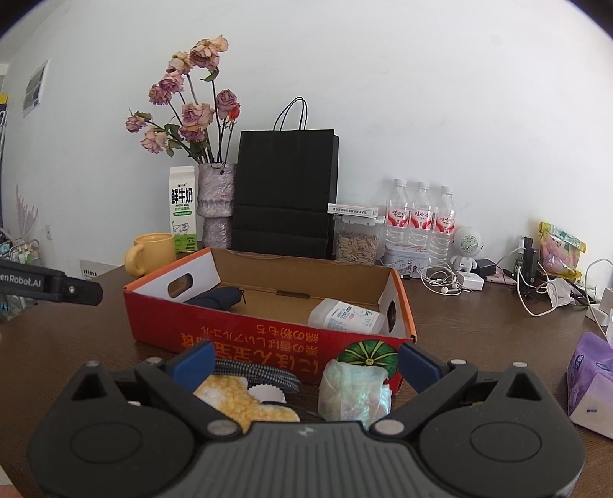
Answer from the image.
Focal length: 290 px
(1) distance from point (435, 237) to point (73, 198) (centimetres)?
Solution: approx. 150.6 cm
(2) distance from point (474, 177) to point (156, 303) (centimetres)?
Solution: approx. 75.7 cm
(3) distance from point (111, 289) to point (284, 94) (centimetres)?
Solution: approx. 65.5 cm
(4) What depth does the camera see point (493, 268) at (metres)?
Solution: approx. 0.640 m
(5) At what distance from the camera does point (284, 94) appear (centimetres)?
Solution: approx. 67.5 cm
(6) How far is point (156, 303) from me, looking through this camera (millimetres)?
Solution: approx. 276 mm
